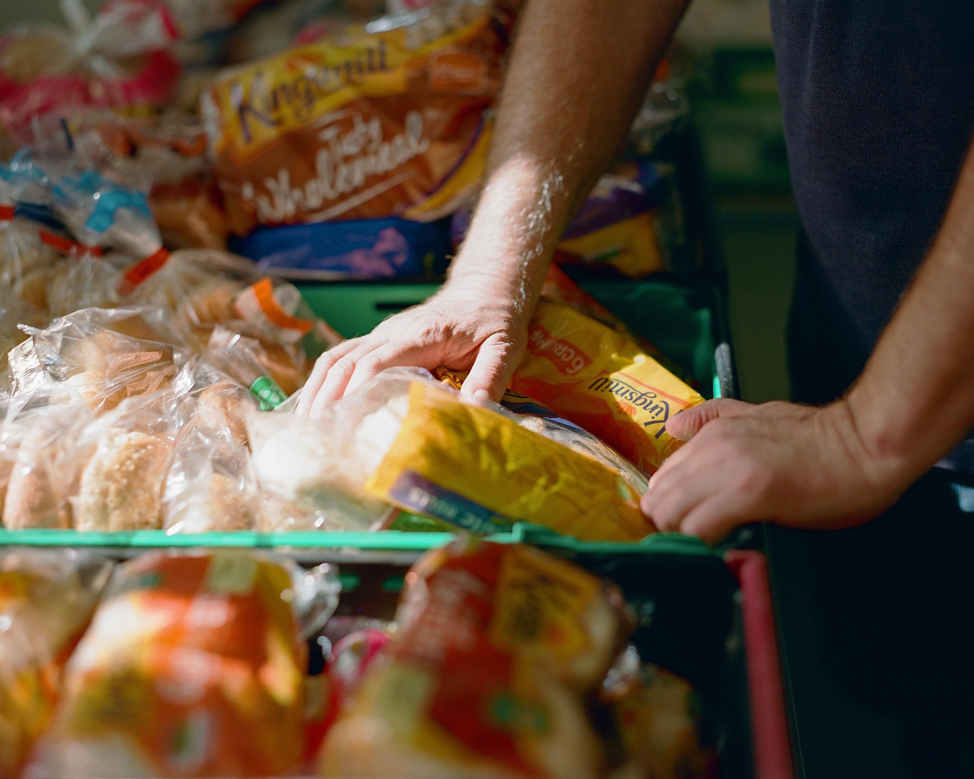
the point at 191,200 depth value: 107.5 cm
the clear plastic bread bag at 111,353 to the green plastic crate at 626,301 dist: 46.1 cm
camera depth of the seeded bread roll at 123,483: 65.3 cm
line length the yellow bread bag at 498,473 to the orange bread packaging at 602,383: 21.0 cm
